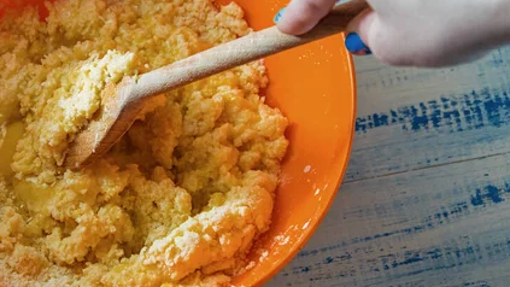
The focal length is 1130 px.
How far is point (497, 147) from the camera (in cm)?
67.8
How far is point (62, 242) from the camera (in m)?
0.598
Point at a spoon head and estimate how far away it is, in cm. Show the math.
Location: (105, 124)
Opposite edges: (71, 168), (134, 81)
Span in pixels = sqrt((134 - 71)**2 + (168 - 81)**2) = 107 px
Actual span ~ 5.5 cm
Depth = focal length * actual span / span in pixels = 1130 * 5.5 / 107 = 58.1 cm
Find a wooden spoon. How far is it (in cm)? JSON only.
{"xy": [188, 72], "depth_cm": 55.8}
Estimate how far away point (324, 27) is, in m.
0.515
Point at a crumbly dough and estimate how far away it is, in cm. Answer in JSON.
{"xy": [129, 192], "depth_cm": 61.6}
